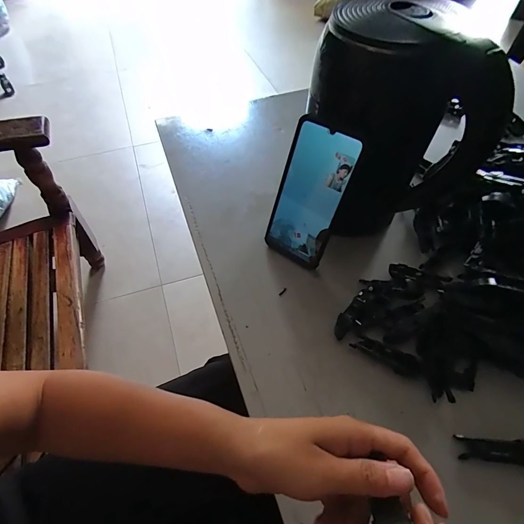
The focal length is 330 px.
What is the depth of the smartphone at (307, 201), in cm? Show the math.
Opposite edges: (333, 130), (285, 256)
Actual span parallel to the image plane ≈ 15.6 cm
Span in the image = √((333 - 285)² + (256 - 130)²) = 135 px
Depth = focal length × actual span / span in the image = 330 × 15.6 / 135 = 38.1 cm
